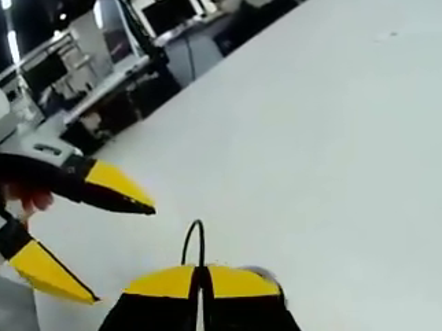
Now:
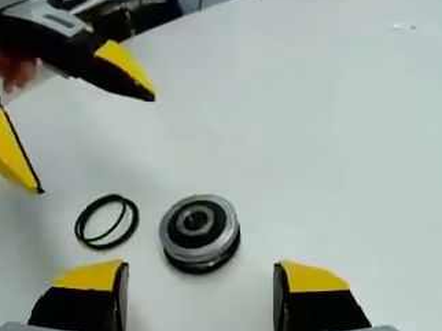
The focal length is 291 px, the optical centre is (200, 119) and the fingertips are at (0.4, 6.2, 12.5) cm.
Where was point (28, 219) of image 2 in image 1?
[89, 321]
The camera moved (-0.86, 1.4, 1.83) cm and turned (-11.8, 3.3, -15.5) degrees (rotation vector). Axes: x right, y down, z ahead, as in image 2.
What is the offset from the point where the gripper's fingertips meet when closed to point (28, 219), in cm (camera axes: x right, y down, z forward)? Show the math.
Match in image 1: (89, 321)
Lens distortion: too large to triangulate
Depth ≈ 19.9 cm
Right of the camera ≈ -14.1 cm
Down from the camera ≈ 8.1 cm
From the fingertips = (right, down, depth) − fingertips = (-14.1, 8.1, 19.9) − (0.4, 6.2, 12.5) = (-14.5, 1.9, 7.4) cm
Would closing now pinch that exact spot? no
